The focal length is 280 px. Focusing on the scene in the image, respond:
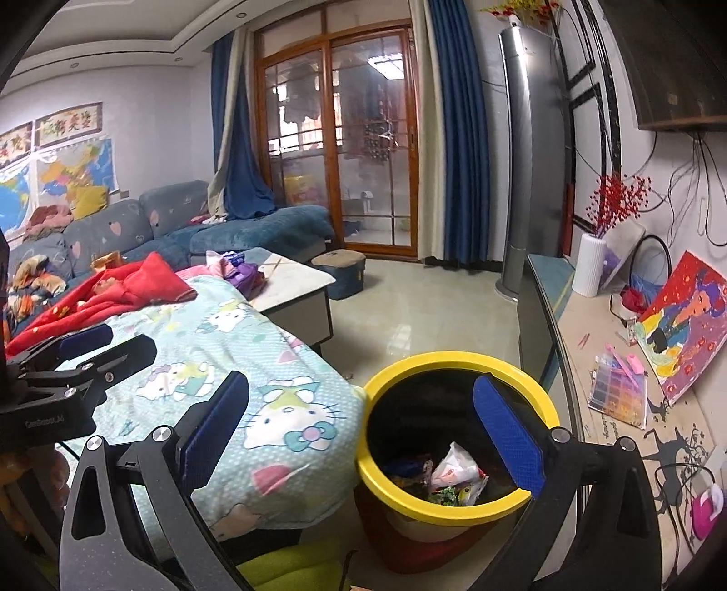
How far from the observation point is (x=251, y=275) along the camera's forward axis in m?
0.86

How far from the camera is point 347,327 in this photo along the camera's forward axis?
4.783 feet

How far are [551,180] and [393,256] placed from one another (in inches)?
57.46

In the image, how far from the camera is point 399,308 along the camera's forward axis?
160.9 centimetres

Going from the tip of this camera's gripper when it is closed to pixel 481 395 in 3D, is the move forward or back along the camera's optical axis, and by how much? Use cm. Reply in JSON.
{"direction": "back", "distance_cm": 2.5}

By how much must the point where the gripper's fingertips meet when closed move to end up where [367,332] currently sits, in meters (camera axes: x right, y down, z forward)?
(0.033, 0.133, 1.281)

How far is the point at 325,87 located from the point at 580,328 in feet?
8.52

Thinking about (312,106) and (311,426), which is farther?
(312,106)

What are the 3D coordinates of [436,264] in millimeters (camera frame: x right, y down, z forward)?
(611, -273, 2196)

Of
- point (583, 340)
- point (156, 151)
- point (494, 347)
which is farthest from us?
point (156, 151)

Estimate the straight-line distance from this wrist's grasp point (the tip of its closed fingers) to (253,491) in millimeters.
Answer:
174

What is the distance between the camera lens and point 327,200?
252.5 centimetres

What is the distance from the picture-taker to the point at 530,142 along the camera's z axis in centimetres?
117.8

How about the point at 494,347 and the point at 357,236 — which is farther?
the point at 357,236

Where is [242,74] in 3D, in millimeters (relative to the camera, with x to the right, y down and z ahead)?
(-1218, -2301, 1969)

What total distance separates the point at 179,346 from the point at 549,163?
5.989ft

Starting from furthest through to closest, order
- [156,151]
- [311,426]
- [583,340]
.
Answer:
[156,151] > [583,340] > [311,426]

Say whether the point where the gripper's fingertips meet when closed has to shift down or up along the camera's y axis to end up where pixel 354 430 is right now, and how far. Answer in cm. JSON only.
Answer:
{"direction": "down", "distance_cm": 9.8}

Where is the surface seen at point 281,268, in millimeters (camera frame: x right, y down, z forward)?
(-321, -120, 1093)

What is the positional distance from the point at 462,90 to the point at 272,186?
2.06 meters

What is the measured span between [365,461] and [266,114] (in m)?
3.11

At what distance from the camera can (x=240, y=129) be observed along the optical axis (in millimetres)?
2193

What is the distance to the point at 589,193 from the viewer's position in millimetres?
1041

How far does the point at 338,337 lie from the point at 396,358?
32.6cm

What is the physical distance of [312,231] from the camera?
2.25 m

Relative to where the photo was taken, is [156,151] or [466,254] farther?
[156,151]

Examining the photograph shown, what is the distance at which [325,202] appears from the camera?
2.56 meters
